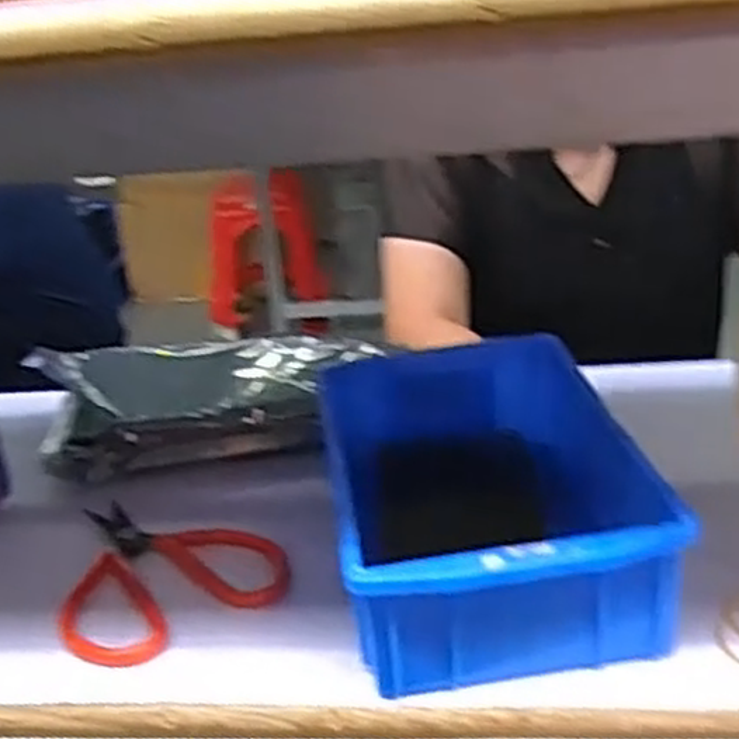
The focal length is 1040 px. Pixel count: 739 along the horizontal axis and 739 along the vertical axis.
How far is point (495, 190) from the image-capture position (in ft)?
3.323

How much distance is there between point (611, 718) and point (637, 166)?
0.737 metres

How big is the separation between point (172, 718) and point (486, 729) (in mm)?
123

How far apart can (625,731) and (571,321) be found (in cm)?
70.6

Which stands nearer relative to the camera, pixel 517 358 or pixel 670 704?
pixel 670 704

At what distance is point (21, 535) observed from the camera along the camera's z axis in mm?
569

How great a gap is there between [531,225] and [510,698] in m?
0.695

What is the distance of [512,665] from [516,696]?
11mm

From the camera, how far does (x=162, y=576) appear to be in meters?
0.490

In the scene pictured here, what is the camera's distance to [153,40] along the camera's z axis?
262 millimetres

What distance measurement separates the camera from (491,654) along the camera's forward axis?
40.0 cm

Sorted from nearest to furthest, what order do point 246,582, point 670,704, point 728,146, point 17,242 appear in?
point 670,704 → point 246,582 → point 728,146 → point 17,242

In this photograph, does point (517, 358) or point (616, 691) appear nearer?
point (616, 691)

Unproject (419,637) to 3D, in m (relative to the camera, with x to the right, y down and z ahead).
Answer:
(0.019, 0.100, 0.393)

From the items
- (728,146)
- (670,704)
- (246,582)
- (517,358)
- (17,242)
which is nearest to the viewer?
(670,704)

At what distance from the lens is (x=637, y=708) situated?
39.5 centimetres

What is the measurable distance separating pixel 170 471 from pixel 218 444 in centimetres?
3.1

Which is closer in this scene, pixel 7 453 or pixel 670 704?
pixel 670 704

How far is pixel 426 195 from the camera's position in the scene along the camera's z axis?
1.015 metres

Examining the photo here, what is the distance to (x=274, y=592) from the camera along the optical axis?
0.469 meters

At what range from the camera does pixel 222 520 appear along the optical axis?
58.0cm

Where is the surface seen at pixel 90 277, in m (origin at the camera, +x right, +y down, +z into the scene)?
(-0.381, -0.126, 1.413)

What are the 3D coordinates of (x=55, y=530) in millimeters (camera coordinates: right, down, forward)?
(-175, 89, 583)
